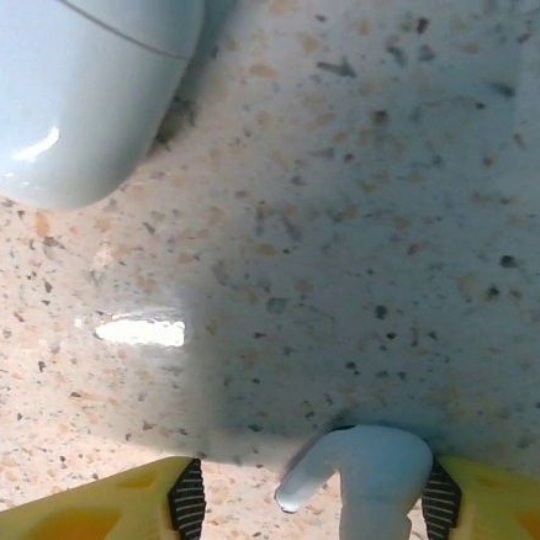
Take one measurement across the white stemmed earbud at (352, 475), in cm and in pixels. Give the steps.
True size: about 2.1 cm
Edge pixels: (312, 445), (407, 515)
Size in the image = sqrt((407 - 312)^2 + (515 - 445)^2) = 118 px
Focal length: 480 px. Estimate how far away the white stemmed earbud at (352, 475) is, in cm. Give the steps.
Depth = focal length * true size / size in the image = 480 * 2.1 / 118 = 8.5 cm
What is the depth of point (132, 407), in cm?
9.9
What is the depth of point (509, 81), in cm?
6.4
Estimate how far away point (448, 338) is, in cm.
8.0
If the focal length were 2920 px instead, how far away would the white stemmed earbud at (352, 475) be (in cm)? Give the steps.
Depth = focal length * true size / size in the image = 2920 * 2.1 / 118 = 52.0 cm
